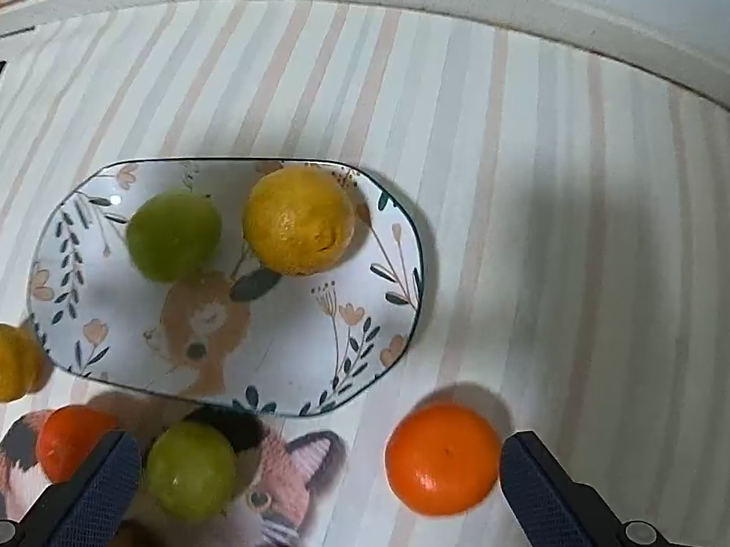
(1) If the camera swivels sideways, in which direction, right or left, is the oval deer-print plate at (244, 336) lost before it is ever centred?
[A] left
[B] right
Solution: B
(2) If the large orange at (443, 451) were shoved sideways into the yellow lemon at (298, 218), which side of the large orange at (443, 451) would take the hit, right or left, as the camera sees it?
[A] right
[B] left
Solution: B
(3) If something is placed just left of the yellow lemon at (298, 218) in the picture, is it on the side of the yellow lemon at (298, 218) that faces the large orange at (443, 451)?
[A] no
[B] yes
Solution: A
